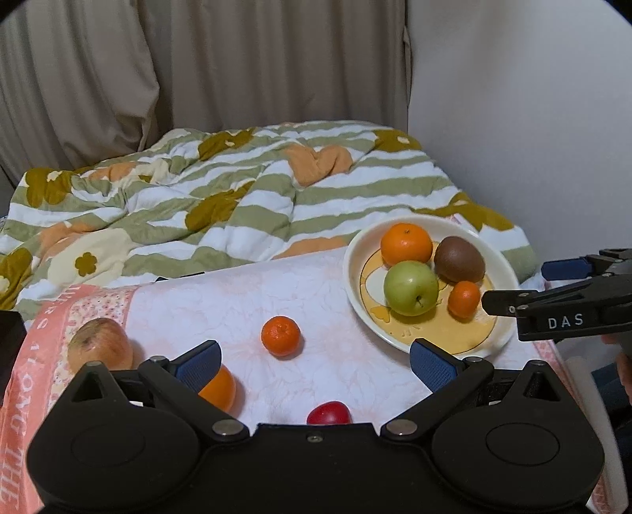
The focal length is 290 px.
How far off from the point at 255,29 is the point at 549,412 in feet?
4.655

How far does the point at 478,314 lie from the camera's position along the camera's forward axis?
288mm

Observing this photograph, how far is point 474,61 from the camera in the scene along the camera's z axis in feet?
2.204

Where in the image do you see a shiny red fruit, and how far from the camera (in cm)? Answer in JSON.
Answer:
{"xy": [329, 413], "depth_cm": 21.2}

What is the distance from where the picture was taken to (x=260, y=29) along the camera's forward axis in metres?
0.909

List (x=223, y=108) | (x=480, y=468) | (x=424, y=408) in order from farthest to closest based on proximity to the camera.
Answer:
1. (x=223, y=108)
2. (x=424, y=408)
3. (x=480, y=468)

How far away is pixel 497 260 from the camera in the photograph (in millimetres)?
310

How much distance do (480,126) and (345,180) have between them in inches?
20.24

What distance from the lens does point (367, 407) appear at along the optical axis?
237 mm

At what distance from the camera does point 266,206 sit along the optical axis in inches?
26.70

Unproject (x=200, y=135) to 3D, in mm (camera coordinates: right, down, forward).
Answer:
(-484, -584, 1068)

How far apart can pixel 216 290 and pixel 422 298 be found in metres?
0.224

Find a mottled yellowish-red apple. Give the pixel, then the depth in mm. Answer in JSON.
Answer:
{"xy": [101, 348], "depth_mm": 211}

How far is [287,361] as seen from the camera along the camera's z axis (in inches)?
10.57

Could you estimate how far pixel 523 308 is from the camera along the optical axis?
154 millimetres

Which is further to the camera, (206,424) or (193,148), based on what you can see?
(193,148)

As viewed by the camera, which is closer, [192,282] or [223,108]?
[192,282]

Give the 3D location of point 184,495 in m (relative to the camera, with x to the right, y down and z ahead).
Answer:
(-0.024, 0.040, 0.039)

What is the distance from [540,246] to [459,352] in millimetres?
671
